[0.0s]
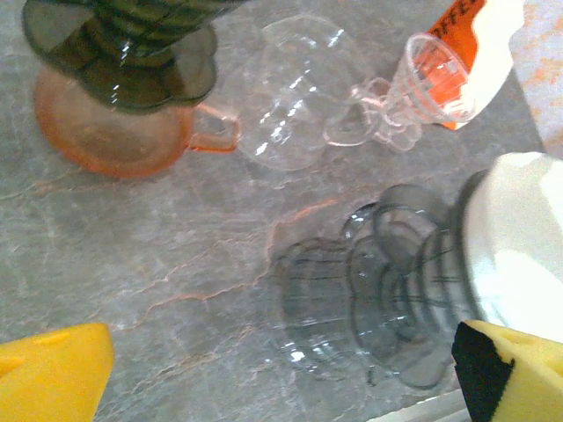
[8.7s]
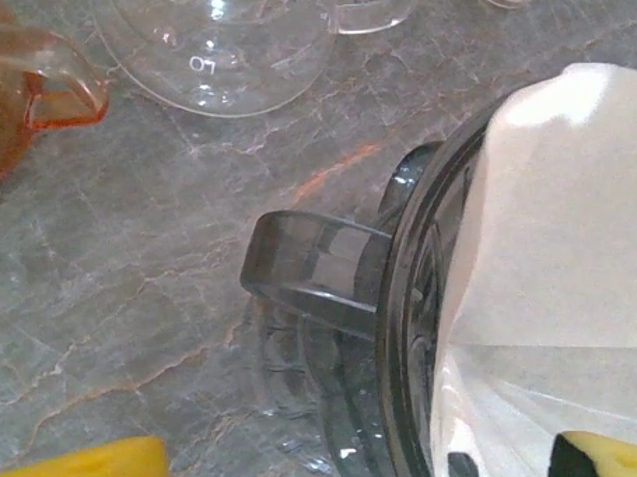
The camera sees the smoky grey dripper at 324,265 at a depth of 91mm.
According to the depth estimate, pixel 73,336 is 227mm from the camera.
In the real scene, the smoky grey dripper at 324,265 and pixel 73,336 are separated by 172mm, point to point.
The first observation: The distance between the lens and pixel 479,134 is 531mm.
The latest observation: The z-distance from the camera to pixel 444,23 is 305mm.
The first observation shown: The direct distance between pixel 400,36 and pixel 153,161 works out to 433mm.
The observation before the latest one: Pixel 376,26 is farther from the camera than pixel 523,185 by 360mm.
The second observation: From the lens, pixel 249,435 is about 236mm away.
